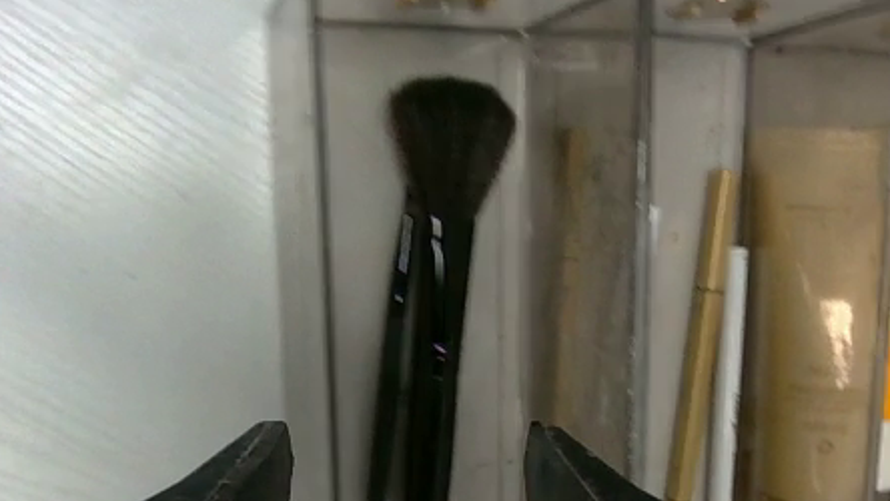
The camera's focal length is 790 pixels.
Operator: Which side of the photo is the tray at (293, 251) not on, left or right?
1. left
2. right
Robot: 2
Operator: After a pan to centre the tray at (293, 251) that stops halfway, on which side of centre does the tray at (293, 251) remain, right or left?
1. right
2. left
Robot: 2
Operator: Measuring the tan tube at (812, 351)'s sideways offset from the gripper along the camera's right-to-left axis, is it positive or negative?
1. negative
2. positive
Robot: 1
